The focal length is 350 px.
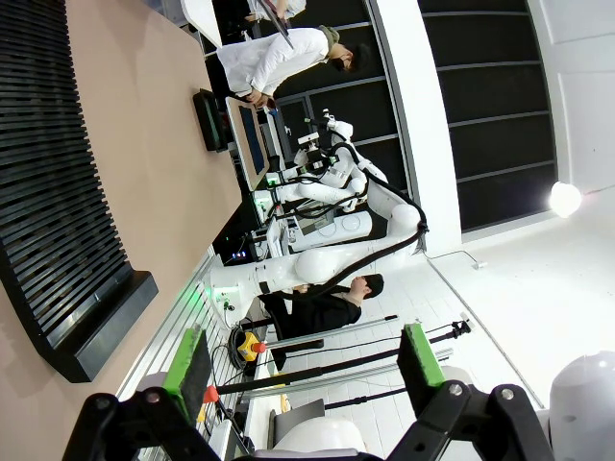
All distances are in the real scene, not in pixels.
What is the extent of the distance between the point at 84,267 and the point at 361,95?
505.3 cm

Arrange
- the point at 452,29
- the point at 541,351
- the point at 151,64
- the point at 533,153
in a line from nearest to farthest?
the point at 151,64 < the point at 541,351 < the point at 452,29 < the point at 533,153

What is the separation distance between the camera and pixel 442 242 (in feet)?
17.059

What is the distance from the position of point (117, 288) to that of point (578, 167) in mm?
6262

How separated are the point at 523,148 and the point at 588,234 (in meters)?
1.801

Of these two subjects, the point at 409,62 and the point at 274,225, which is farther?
the point at 409,62

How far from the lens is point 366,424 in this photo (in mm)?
2740

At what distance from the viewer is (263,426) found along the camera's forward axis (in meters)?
1.080

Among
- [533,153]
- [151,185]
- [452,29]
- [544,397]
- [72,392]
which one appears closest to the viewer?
[72,392]

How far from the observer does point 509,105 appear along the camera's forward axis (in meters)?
4.655

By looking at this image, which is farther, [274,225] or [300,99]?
[300,99]

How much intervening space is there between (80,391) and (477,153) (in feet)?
18.744

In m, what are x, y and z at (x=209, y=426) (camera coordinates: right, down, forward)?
(-0.249, 0.485, 0.769)

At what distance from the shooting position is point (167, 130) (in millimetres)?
653

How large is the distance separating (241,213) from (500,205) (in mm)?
4830

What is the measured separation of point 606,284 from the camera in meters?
3.092

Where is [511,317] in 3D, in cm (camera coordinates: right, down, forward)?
(229.8, 91.6, 337.9)

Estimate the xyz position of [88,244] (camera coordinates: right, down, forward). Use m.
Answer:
(-0.224, 0.009, 0.310)

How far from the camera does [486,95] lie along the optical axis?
15.140 feet

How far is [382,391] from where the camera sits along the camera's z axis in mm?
3174

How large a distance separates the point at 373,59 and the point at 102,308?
16.966ft

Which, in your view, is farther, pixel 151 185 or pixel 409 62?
pixel 409 62

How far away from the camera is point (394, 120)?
16.086 feet
